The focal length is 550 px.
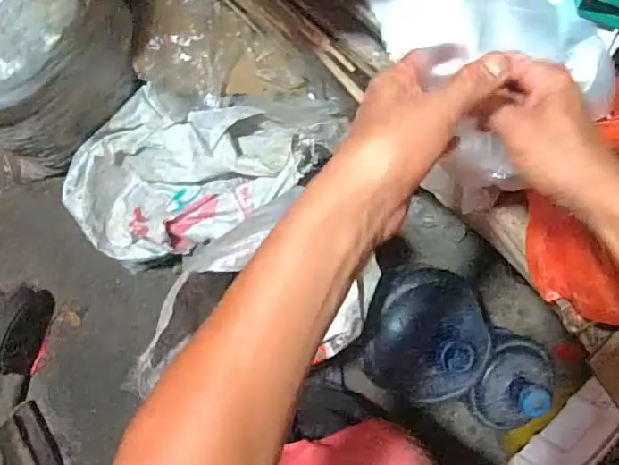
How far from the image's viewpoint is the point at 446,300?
2.963ft

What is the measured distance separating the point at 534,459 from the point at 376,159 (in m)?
0.794

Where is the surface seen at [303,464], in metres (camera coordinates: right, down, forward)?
(-0.016, 0.327, 0.736)

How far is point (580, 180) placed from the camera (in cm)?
31.1

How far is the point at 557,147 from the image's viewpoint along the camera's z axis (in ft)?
1.045

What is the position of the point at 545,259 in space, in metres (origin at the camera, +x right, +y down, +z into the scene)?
(0.265, 0.026, 0.581)

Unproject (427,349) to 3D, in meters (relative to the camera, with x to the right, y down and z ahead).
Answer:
(0.193, 0.193, 0.878)

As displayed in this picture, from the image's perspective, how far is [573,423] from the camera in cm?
83.8

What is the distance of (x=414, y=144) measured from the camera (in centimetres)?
29.4

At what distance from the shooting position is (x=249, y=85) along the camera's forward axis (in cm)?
99.4

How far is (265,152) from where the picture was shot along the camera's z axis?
35.60 inches

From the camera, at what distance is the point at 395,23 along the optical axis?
0.437 metres

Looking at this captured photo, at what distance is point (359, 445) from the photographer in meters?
0.731
